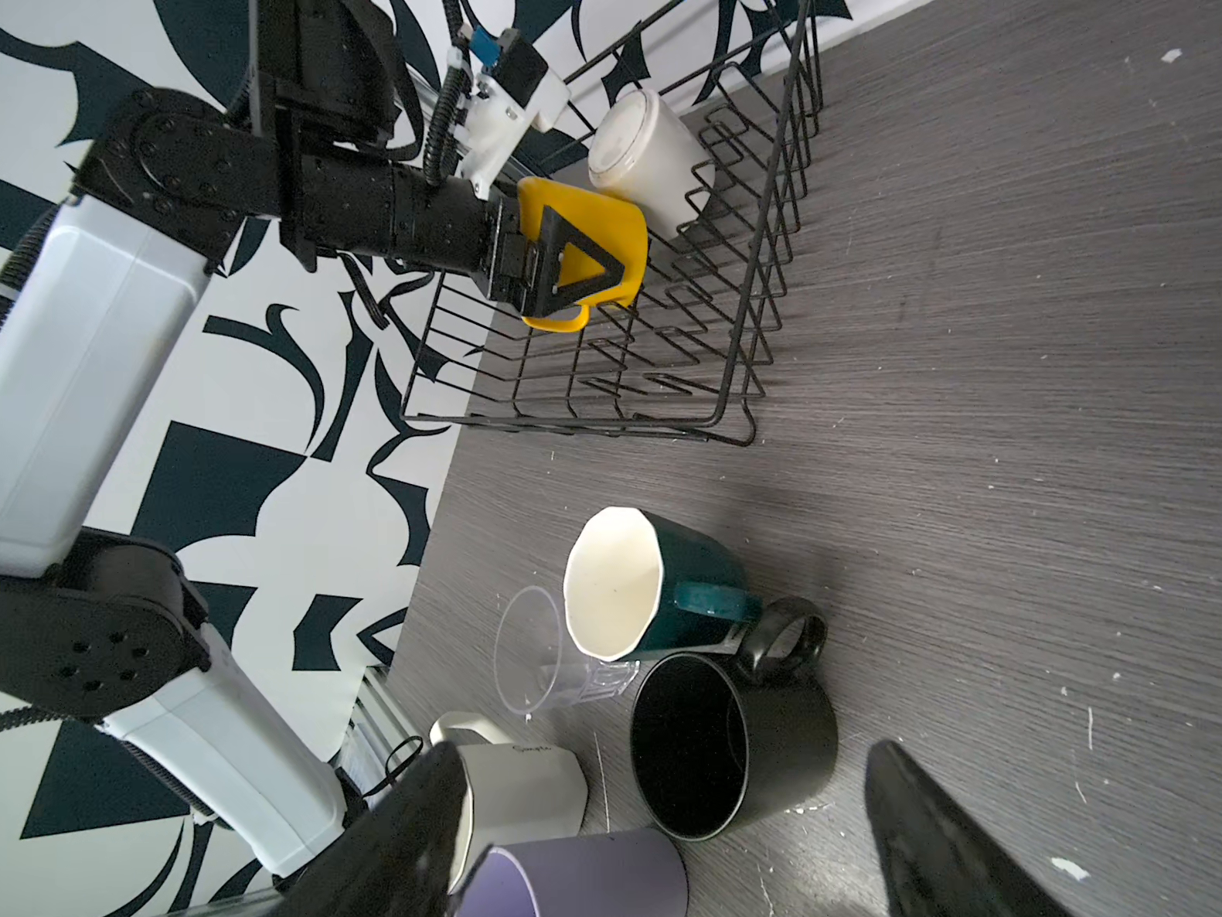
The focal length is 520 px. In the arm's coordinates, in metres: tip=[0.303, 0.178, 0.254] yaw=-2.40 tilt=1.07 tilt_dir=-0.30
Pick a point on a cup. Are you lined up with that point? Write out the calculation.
Cup: at (692, 610)
Spot straight below the gripper: (999, 728)
Error right in the picture ≈ -0.126 m
Error up in the picture ≈ 0.054 m
Picture right, in the arm's axes = (cos(yaw), sin(yaw)) = (cos(-2.40), sin(-2.40)) = (-0.737, -0.675)
Picture up, in the arm's axes = (-sin(yaw), cos(yaw)) = (0.675, -0.737)
Move = error right × picture right + error up × picture up = -0.126 × (-0.737, -0.675) + 0.054 × (0.675, -0.737) = (0.129, 0.045) m
Target = tip + move = (0.303, 0.178) + (0.129, 0.045) = (0.432, 0.223) m
Length of the move = √(0.129² + 0.045²) = 0.137 m
Lined up (within 0.02 m)? 0.137 ≥ 0.02, so no
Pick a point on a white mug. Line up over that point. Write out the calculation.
White mug: at (645, 156)
Spot straight below the gripper: (999, 728)
Error right in the picture ≈ -0.138 m
Error up in the picture ≈ 0.370 m
Picture right, in the arm's axes = (cos(yaw), sin(yaw)) = (cos(-2.40), sin(-2.40)) = (-0.737, -0.675)
Picture up, in the arm's axes = (-sin(yaw), cos(yaw)) = (0.675, -0.737)
Move = error right × picture right + error up × picture up = -0.138 × (-0.737, -0.675) + 0.370 × (0.675, -0.737) = (0.351, -0.180) m
Target = tip + move = (0.303, 0.178) + (0.351, -0.180) = (0.654, -0.002) m
Length of the move = √(0.351² + (-0.180)²) = 0.394 m
Lined up before moving (within 0.02 m)? 0.394 ≥ 0.02, so no
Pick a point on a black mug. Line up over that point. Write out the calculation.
Black mug: at (748, 739)
Spot straight below the gripper: (999, 728)
Error right in the picture ≈ -0.085 m
Error up in the picture ≈ -0.005 m
Picture right, in the arm's axes = (cos(yaw), sin(yaw)) = (cos(-2.40), sin(-2.40)) = (-0.737, -0.675)
Picture up, in the arm's axes = (-sin(yaw), cos(yaw)) = (0.675, -0.737)
Move = error right × picture right + error up × picture up = -0.085 × (-0.737, -0.675) + (-0.005) × (0.675, -0.737) = (0.059, 0.061) m
Target = tip + move = (0.303, 0.178) + (0.059, 0.061) = (0.362, 0.239) m
Length of the move = √(0.059² + 0.061²) = 0.085 m
Lined up before moving (within 0.02 m)? 0.085 ≥ 0.02, so no
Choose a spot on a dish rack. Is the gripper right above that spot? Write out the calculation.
Dish rack: at (661, 369)
Spot straight below the gripper: (999, 728)
Error right in the picture ≈ -0.221 m
Error up in the picture ≈ 0.278 m
Picture right, in the arm's axes = (cos(yaw), sin(yaw)) = (cos(-2.40), sin(-2.40)) = (-0.737, -0.675)
Picture up, in the arm's axes = (-sin(yaw), cos(yaw)) = (0.675, -0.737)
Move = error right × picture right + error up × picture up = -0.221 × (-0.737, -0.675) + 0.278 × (0.675, -0.737) = (0.351, -0.056) m
Target = tip + move = (0.303, 0.178) + (0.351, -0.056) = (0.654, 0.122) m
Length of the move = √(0.351² + (-0.056)²) = 0.355 m
Lined up (within 0.02 m)? 0.355 ≥ 0.02, so no
